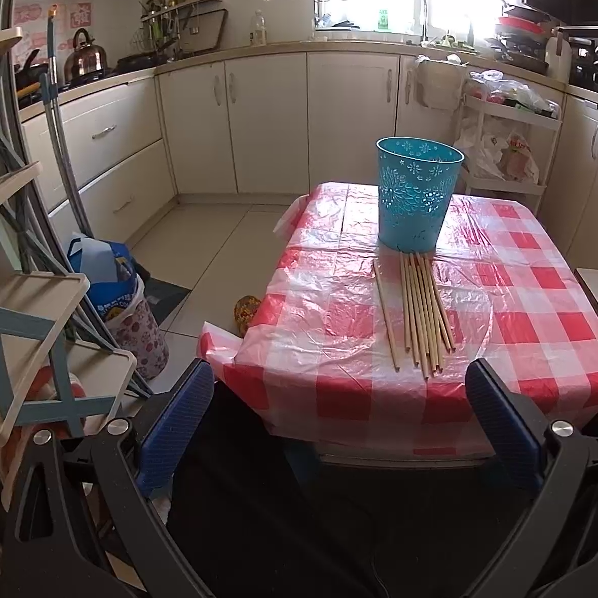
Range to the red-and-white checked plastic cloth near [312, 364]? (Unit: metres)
0.317 m
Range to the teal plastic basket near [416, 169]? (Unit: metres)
0.393 m
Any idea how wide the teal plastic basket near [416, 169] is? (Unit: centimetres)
10.9 cm
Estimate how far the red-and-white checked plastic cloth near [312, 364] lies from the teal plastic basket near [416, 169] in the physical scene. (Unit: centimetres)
27.9 cm
